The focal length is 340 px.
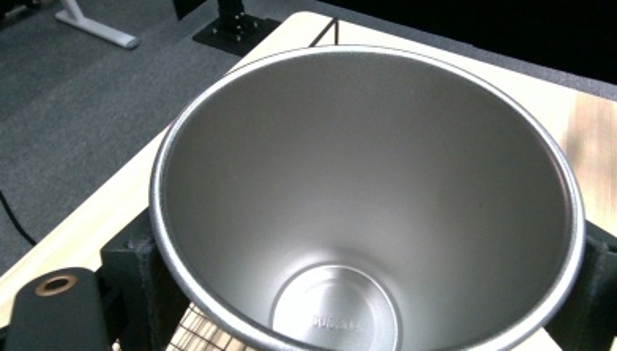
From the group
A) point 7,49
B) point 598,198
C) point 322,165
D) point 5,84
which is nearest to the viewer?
point 322,165

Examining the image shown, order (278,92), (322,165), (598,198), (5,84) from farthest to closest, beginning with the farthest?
(5,84)
(598,198)
(322,165)
(278,92)

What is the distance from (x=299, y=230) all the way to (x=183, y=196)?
0.066 m

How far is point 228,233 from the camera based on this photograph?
0.094 metres

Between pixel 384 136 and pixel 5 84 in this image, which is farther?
pixel 5 84

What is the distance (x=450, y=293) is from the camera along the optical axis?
9.3 centimetres

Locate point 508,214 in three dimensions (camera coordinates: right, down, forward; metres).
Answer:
(0.045, 0.009, 0.075)

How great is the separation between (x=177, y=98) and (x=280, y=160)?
57.78 inches

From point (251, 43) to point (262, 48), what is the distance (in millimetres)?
1257

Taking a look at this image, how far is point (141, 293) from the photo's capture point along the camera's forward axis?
2.55 inches

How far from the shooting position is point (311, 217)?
0.129 meters

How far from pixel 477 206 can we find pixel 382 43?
1.490ft

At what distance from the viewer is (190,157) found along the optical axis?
0.240 ft

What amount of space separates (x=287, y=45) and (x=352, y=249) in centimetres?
41.3

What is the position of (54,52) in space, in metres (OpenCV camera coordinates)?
(-1.187, -0.573, 1.619)

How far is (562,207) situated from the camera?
59mm

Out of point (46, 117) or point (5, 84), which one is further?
point (5, 84)

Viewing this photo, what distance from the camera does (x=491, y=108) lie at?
7.6 centimetres

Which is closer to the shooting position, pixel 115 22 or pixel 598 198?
pixel 598 198

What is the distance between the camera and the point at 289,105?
0.094 meters

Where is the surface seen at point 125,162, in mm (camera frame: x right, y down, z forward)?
(-657, -48, 1244)

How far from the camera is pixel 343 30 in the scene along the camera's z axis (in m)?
0.510
